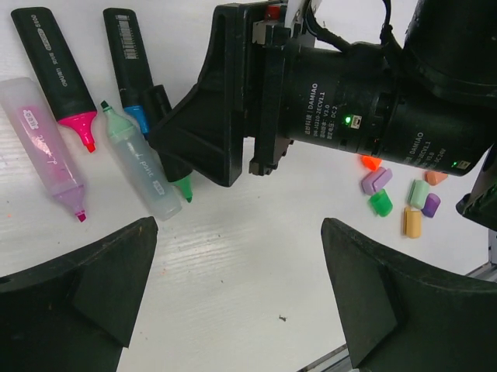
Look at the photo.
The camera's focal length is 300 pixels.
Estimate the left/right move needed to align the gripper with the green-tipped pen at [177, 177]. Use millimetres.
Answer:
54 mm left.
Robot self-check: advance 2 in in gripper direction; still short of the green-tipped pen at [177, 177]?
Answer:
Yep.
